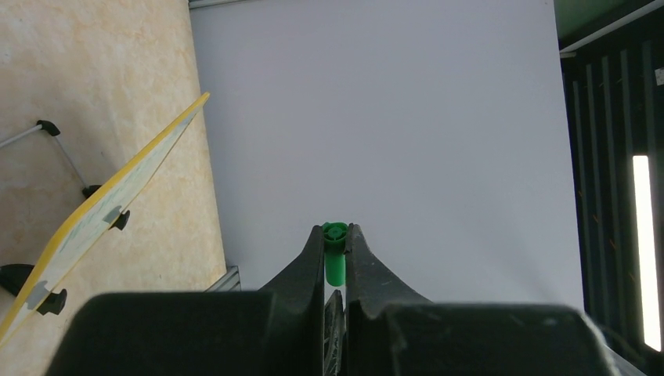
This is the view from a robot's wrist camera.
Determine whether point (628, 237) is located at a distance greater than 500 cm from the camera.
Nope

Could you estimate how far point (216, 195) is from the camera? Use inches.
Roughly 36.6 in

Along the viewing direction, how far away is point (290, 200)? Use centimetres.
Roughly 92.6 cm

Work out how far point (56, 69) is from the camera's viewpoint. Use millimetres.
Roughly 435 mm

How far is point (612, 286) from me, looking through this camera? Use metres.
Roughly 2.417 m

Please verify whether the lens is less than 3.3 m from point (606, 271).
Yep

